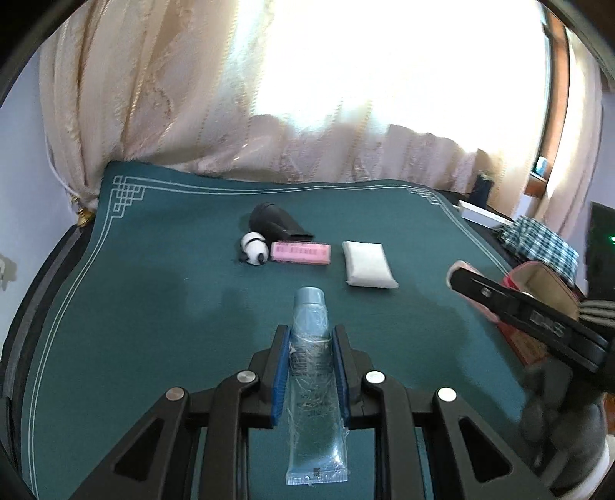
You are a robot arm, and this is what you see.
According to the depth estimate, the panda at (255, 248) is 28.1 centimeters from the camera.
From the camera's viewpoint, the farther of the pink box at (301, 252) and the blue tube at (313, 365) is the pink box.
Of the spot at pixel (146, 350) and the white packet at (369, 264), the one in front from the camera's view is the spot at pixel (146, 350).
